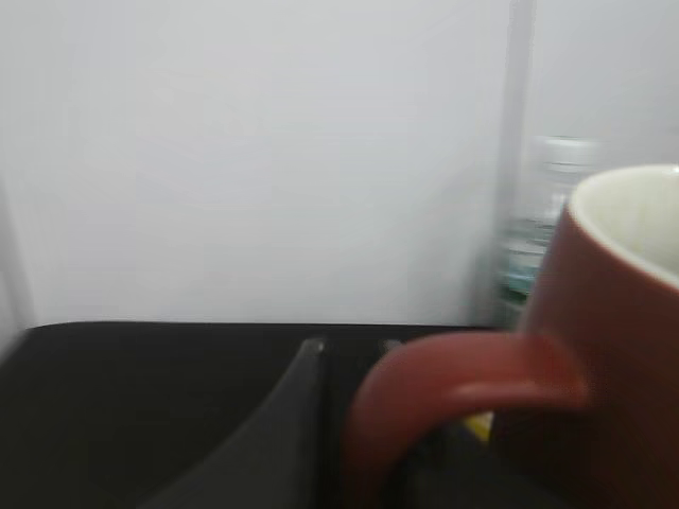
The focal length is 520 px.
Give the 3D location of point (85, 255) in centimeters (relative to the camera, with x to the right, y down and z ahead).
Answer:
(-20.2, 1.4, 41.8)

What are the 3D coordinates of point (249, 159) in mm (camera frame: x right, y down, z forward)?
(-68, -59, 394)

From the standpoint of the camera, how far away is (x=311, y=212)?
0.410 metres

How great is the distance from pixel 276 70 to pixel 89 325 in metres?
0.258

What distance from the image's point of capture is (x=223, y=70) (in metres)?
0.370

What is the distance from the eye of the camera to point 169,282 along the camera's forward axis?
428mm

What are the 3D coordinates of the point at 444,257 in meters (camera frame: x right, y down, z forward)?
(0.085, 0.016, 0.423)

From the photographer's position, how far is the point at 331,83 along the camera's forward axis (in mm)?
374

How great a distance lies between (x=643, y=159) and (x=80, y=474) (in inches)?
17.03

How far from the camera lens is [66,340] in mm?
412

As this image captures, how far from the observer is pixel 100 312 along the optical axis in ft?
1.431

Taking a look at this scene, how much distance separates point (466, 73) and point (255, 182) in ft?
0.572

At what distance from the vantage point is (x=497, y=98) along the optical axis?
0.378m

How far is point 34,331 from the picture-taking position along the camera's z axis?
42.6 cm

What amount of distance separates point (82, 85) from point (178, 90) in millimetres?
67

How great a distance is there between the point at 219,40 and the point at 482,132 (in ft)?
0.653

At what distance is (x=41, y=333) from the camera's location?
42.2 centimetres

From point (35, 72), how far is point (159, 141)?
93 mm
